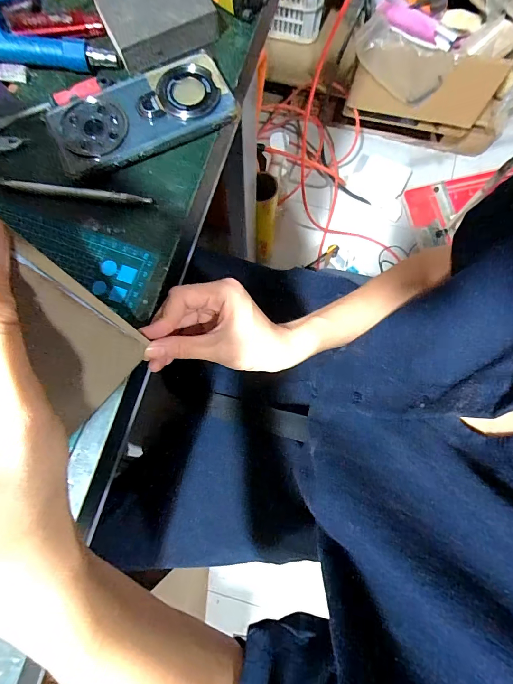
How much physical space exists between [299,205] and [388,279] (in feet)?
2.883

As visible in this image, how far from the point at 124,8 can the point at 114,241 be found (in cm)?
21.9

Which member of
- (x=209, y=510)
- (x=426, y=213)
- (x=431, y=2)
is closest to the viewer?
(x=209, y=510)

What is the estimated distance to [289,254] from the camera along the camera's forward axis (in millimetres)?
1144

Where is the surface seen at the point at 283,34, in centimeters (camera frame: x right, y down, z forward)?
(8.6, -96.3, 111.2)

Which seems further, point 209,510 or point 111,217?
point 209,510

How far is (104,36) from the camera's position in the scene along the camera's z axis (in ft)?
1.141

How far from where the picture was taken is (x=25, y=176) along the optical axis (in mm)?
312

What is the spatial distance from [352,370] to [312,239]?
900mm

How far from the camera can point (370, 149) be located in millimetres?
1203

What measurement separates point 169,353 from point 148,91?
24.2cm

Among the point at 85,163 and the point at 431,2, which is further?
the point at 431,2

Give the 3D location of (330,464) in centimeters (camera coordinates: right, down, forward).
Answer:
(6.5, 10.8, 29.6)

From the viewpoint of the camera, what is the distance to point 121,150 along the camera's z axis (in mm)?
308

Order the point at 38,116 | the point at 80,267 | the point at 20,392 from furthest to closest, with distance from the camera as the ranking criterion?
the point at 38,116
the point at 80,267
the point at 20,392

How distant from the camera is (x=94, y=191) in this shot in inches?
12.09

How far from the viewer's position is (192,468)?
0.456 m

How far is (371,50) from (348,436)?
3.175 ft

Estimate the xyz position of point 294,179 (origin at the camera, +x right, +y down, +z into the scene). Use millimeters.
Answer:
(130, -551, 1189)

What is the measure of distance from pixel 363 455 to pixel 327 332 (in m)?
0.117

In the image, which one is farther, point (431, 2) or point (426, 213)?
point (426, 213)

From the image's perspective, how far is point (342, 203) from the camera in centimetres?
118.1

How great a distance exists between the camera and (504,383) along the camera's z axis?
19.0 cm
